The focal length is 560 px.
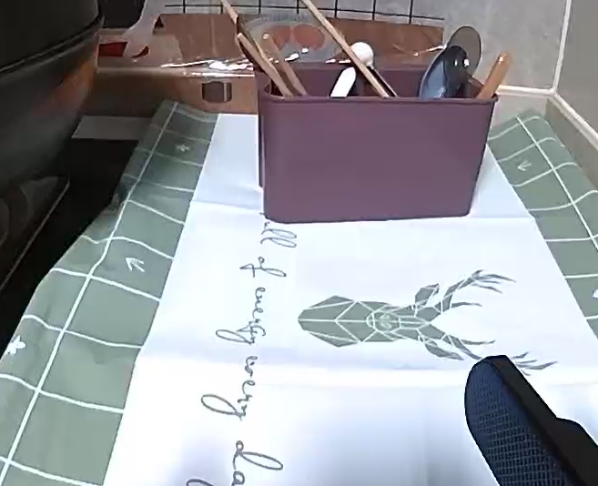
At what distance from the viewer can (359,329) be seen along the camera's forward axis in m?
0.35

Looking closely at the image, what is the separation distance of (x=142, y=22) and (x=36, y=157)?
0.31 m

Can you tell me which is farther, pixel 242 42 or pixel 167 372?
pixel 242 42

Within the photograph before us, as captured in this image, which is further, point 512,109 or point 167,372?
point 512,109

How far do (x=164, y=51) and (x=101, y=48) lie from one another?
74mm

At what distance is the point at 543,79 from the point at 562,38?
0.06 metres

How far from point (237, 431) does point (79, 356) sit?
10.2 cm

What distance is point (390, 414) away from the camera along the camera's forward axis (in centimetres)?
29.5

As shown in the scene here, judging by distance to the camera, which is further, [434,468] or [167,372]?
[167,372]

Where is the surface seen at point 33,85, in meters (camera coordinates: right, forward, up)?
(-0.146, 0.275, 0.086)

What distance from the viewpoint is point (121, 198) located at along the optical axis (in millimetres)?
432

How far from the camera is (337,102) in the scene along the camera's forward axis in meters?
0.39

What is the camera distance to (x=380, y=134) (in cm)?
41.3

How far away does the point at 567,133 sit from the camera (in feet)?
1.80

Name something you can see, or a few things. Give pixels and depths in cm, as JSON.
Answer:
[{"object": "cloth", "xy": [317, 440], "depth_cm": 28.0}, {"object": "utensil box", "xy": [373, 157], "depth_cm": 42.3}]

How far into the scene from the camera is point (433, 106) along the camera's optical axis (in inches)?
16.00

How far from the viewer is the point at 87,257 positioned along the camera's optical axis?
0.37 meters

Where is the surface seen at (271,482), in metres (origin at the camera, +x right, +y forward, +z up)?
(-0.011, 0.258, -0.118)
